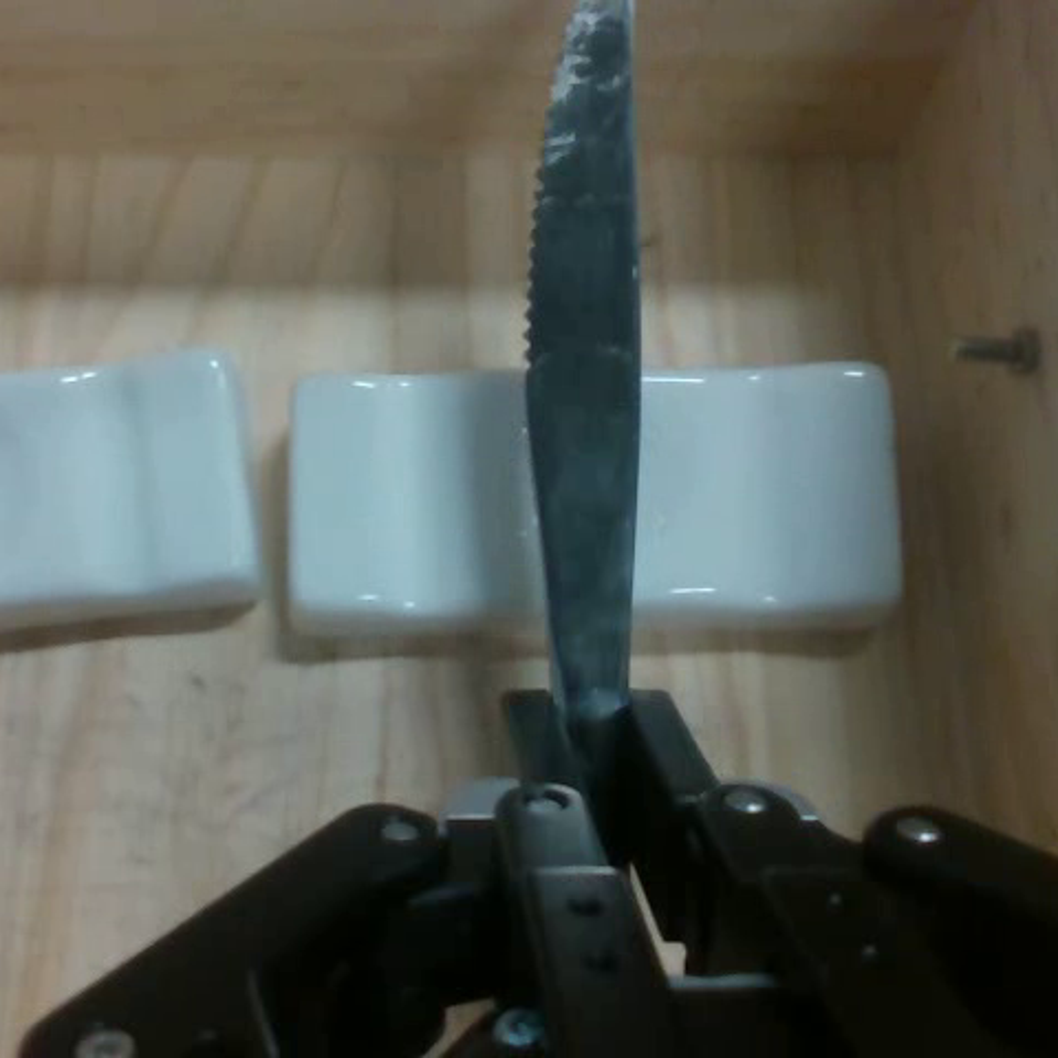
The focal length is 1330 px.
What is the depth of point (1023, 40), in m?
0.214
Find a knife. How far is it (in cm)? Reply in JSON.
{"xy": [587, 397], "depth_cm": 17.4}
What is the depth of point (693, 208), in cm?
26.6
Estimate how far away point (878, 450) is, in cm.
22.9
